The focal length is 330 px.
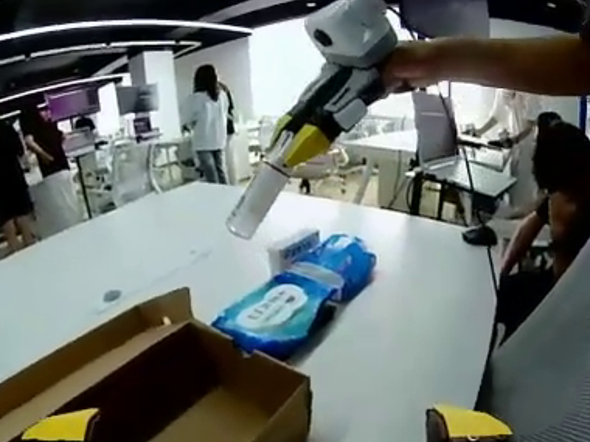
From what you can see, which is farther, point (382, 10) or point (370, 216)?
point (370, 216)

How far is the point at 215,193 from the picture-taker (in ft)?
3.850

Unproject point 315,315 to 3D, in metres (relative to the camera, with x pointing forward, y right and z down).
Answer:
(0.423, 0.029, 0.125)

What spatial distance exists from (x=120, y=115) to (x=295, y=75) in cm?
317.5

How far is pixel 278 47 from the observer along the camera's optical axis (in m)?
5.406

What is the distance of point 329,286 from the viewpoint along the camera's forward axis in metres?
0.480

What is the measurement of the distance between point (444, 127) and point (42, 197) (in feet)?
9.802

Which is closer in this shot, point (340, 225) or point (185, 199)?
point (340, 225)

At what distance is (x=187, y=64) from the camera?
6.364 metres

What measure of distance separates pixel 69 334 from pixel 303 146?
0.472m

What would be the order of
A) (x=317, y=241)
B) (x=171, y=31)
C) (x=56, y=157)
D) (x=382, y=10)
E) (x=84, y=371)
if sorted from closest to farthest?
(x=382, y=10) < (x=84, y=371) < (x=317, y=241) < (x=56, y=157) < (x=171, y=31)

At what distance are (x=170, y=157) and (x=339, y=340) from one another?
4319 mm

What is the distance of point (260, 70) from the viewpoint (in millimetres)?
5662

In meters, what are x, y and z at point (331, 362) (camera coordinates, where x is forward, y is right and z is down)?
(0.386, 0.049, 0.176)

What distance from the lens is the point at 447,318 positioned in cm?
45.6

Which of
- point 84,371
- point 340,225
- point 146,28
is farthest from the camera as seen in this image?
point 146,28

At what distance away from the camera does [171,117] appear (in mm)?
6334

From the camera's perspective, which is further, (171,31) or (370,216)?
(171,31)

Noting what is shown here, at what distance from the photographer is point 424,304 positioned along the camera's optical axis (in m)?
0.493

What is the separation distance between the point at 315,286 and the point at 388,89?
0.291 meters

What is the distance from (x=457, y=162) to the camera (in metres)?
1.076

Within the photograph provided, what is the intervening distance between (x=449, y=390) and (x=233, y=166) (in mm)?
3859

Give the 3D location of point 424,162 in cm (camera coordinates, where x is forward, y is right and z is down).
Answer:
(93.3, 39.1, -18.7)
